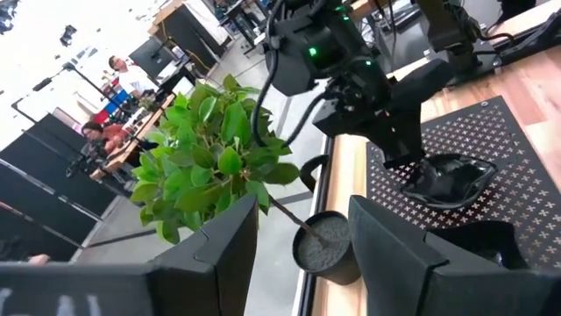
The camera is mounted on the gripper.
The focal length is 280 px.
How far is the point at [196, 57] from where the picture was taken?
(a) 478.4 cm (b) 761.6 cm
Answer: (a)
How far is the point at [354, 171] from where the picture was taken?
(a) 25.3 cm (b) 42.2 cm (c) 70.6 cm
Answer: (c)
How far is the point at [14, 132] from where the picture was taken?
(a) 378.3 cm (b) 801.1 cm (c) 178.7 cm (d) 1696.5 cm
Answer: (a)
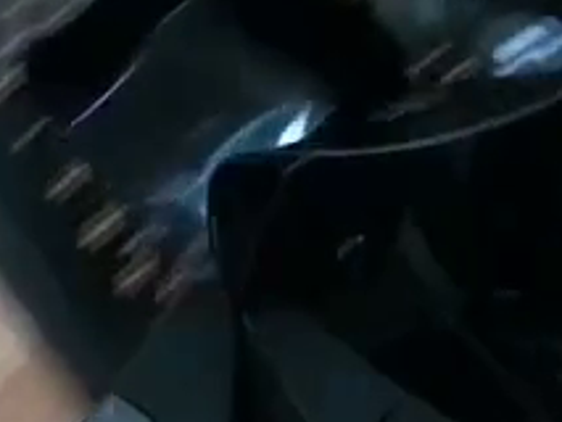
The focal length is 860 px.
How far is the point at [233, 9] from where the picture was taken?
(a) 49.9 cm (b) 11.4 cm (c) 5.5 cm (d) 23.9 cm
Answer: (d)
How far is the point at [35, 35] from where the picture was taken?
(a) 13.2 cm (b) 23.0 cm (c) 40.2 cm
Answer: (b)
How far is the point at [9, 286] from where the picture was taken?
(a) 22.6 cm (b) 40.4 cm
Answer: (a)
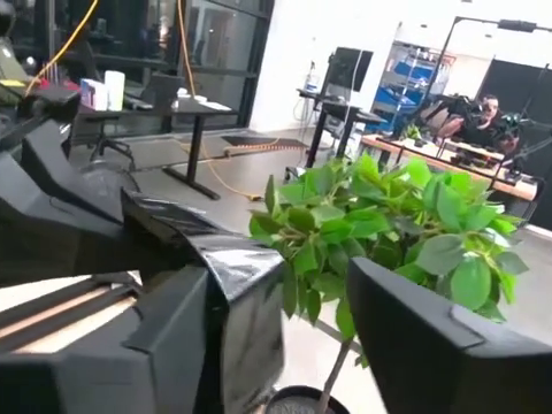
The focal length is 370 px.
How far is the point at [544, 30] from where the picture was taken?
(a) 832.8 cm (b) 286.1 cm (c) 1420.8 cm (d) 488.1 cm
Answer: (b)
How far is the point at [455, 78] from where the picture was taken?
(a) 409.5 cm (b) 612.7 cm (c) 916.8 cm
Answer: (a)
How far is the point at [537, 300] from where the picture was taken?
(a) 295.0 cm (b) 599.8 cm
Answer: (a)
